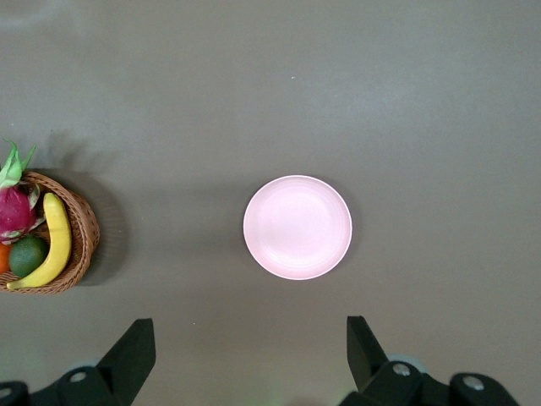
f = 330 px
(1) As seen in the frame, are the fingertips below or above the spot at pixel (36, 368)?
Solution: above
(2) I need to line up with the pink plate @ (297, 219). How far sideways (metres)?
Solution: right: 0.061 metres
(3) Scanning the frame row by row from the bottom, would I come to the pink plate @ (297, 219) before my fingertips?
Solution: no
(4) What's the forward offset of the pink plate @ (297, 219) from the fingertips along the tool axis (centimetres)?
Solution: about 43.8 centimetres
